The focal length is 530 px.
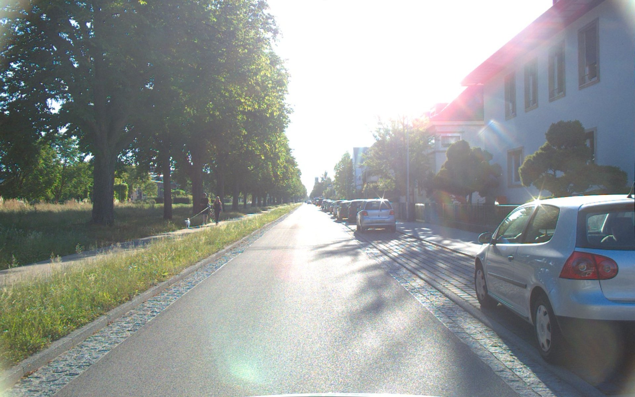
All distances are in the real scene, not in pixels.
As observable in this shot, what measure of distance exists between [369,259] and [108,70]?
12198 millimetres

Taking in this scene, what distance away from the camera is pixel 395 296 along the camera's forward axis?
27.6ft

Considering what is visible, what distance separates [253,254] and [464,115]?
29555 millimetres

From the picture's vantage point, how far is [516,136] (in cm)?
2498

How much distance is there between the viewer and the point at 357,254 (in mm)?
15421

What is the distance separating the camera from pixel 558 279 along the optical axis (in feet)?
15.9

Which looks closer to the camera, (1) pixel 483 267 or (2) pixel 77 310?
(2) pixel 77 310

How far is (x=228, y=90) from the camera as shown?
94.2 feet

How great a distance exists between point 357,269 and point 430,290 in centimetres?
286

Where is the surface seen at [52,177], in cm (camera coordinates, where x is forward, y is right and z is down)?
(6316, -3192, -204)

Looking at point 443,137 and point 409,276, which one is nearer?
point 409,276

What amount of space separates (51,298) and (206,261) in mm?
6280

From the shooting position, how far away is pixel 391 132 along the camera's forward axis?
42517mm

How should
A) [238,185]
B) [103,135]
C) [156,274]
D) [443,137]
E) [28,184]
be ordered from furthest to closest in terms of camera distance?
[28,184], [238,185], [443,137], [103,135], [156,274]

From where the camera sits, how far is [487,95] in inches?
1135

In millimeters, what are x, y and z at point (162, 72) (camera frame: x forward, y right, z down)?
(24568, -7358, -5389)

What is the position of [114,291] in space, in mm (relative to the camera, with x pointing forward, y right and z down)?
(7778, -3038, 1342)

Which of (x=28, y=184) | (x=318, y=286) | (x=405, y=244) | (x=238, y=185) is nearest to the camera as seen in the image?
(x=318, y=286)

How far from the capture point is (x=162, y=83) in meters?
24.3

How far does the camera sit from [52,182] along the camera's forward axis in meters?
62.2

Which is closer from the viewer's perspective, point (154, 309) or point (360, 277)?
point (154, 309)

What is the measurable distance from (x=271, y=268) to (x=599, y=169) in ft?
34.2

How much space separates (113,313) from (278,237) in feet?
51.9
